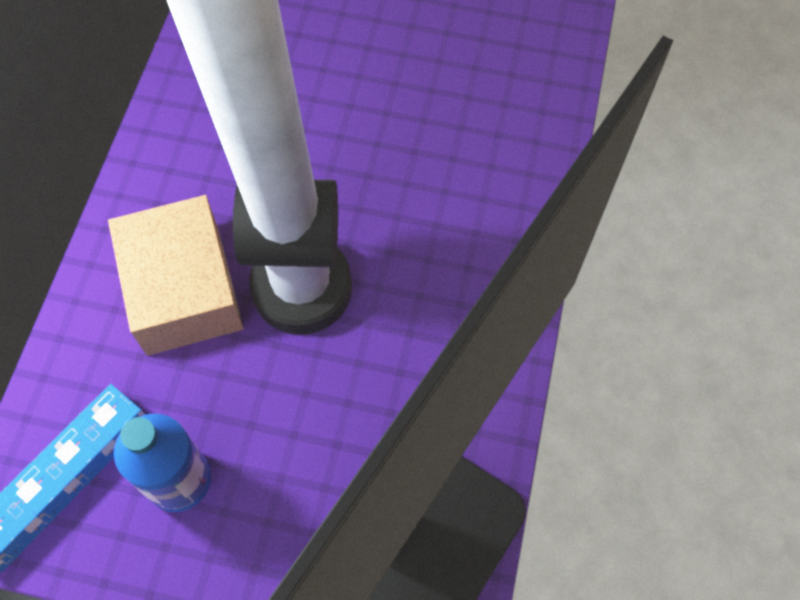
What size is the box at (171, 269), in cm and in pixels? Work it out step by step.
True size ≈ 15.4 cm
Opposite edges: (156, 208), (190, 343)
Size in pixels = √((190 - 156)² + (343 - 208)²) = 139 px
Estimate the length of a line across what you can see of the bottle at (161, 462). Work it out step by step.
True size ≈ 6.5 cm
Opposite edges: (138, 488), (187, 435)
Size in pixels = √((187 - 138)² + (488 - 435)²) = 72 px
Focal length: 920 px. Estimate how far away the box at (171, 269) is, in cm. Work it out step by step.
Distance from the camera = focal length · true size / size in pixels = 920 · 15.4 / 139 = 101.9 cm
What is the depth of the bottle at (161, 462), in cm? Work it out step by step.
Distance from the camera = focal length · true size / size in pixels = 920 · 6.5 / 72 = 83.1 cm
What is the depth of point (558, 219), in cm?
58.3
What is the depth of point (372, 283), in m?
1.063
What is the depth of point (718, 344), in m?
1.927
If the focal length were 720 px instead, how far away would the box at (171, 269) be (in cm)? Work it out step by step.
Distance from the camera = focal length · true size / size in pixels = 720 · 15.4 / 139 = 79.8 cm
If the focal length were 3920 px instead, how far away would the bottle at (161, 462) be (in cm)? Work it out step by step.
Distance from the camera = focal length · true size / size in pixels = 3920 · 6.5 / 72 = 353.9 cm
